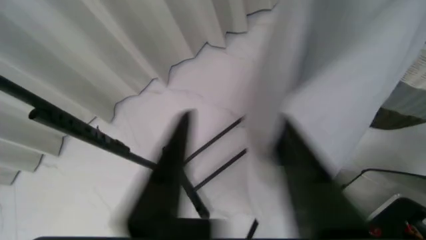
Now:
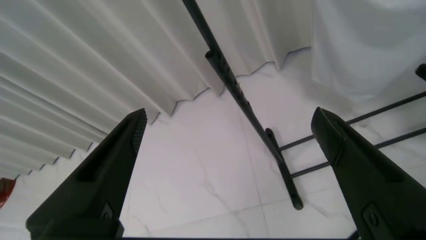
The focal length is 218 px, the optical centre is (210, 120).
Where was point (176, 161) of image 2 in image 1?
[75, 208]
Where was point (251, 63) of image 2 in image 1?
[136, 82]
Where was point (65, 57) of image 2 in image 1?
out of view
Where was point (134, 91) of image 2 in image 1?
out of view
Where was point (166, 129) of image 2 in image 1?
[56, 172]
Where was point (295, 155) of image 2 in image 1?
[195, 166]
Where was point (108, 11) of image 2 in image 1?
out of view
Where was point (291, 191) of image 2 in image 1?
[197, 204]
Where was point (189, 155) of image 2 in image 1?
[88, 196]
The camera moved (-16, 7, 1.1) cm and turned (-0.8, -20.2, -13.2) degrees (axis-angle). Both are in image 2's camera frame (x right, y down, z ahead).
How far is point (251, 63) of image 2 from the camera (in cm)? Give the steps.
In image 1: (136, 82)
Lens distortion: small
Corrected for the turn = (136, 82) rotated by (0.8, 20.2, 13.2) degrees = (225, 74)
Shift in x = 225 - 251 = -26 px
Pixels from centre = 225 - 210 = 15 px
Depth = (focal length * move right - pixels from centre * move ahead) / shift = (218 * (-16) - 15 * 1.1) / (-26) = (-3488 - 16.5) / (-26) = -3504.5 / (-26) = 134.8 cm
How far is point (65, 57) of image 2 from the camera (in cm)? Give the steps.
In image 1: out of view, so can't triangulate
Depth by eye ≈ 110.4 cm
